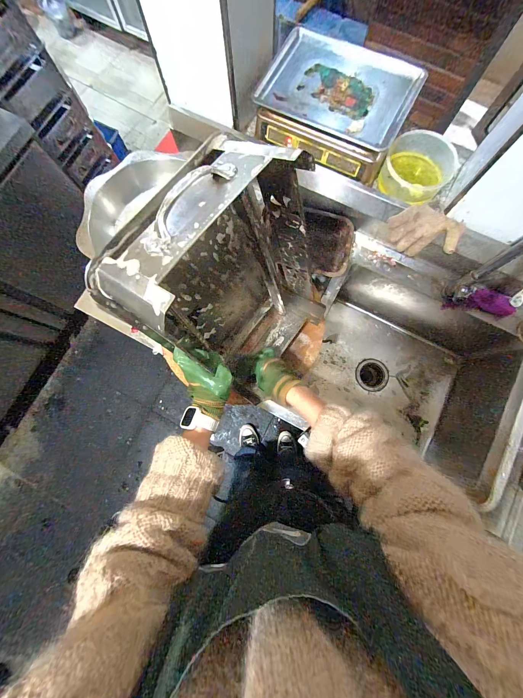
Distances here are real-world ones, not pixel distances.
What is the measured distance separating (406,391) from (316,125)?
797 mm

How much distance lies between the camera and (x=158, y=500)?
1.191 feet

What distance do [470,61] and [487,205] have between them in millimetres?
955

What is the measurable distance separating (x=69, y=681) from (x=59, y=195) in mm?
1338

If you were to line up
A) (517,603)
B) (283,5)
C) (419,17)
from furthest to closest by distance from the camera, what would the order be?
(283,5) → (419,17) → (517,603)

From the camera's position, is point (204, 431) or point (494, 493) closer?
point (204, 431)

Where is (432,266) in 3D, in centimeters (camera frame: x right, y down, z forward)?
(45.3, -22.0, 70.3)

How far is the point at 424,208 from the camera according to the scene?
604 mm

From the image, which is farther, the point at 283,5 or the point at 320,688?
the point at 283,5

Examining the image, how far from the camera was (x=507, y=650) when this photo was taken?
0.169 meters

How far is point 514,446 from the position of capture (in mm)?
626

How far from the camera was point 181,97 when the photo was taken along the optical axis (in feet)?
2.275

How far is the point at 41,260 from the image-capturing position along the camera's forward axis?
1100 millimetres

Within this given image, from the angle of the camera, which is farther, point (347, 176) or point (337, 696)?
point (347, 176)

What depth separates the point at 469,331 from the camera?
76.8 cm

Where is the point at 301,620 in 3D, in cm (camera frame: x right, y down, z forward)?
(3.0, 20.4, 19.9)

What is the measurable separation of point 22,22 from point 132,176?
0.817m

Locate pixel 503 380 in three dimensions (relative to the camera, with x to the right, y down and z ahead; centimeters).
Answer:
(63.1, 8.3, 69.0)

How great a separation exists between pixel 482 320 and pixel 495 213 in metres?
0.273

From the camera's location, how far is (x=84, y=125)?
3.510 ft

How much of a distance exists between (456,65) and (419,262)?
1061 millimetres

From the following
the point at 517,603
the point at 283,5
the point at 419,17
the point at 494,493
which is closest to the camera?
the point at 517,603

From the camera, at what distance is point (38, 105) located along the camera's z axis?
941 mm
